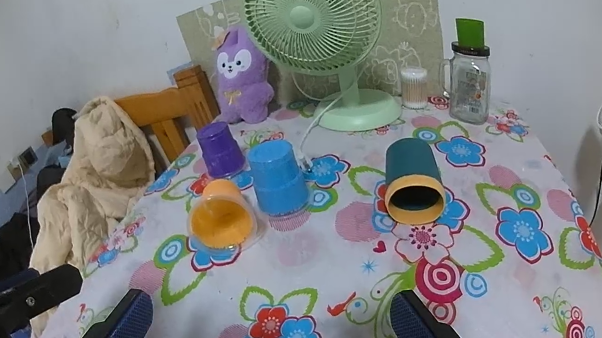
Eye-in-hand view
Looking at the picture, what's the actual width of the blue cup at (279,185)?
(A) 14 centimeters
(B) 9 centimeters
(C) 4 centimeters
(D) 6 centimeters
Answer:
(D)
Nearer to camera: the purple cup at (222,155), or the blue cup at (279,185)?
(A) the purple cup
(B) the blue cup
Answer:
(B)
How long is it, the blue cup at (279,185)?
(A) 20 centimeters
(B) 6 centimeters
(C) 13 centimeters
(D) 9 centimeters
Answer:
(D)
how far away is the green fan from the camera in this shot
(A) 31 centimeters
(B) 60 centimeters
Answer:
(A)
